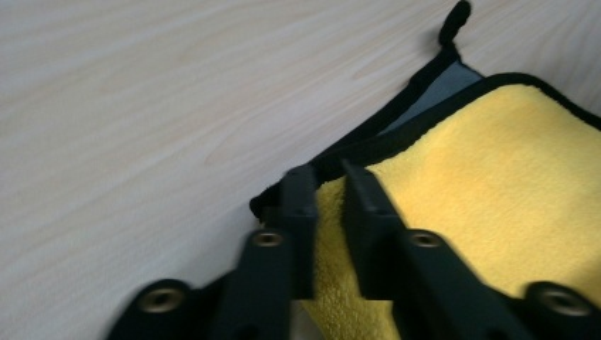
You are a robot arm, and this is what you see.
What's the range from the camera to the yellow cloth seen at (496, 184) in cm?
13.5 cm
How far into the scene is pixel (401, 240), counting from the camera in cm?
6.8 cm
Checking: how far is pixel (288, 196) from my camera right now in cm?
8.1 cm
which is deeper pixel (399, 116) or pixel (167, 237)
pixel (399, 116)
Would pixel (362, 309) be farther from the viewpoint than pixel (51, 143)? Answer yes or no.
no
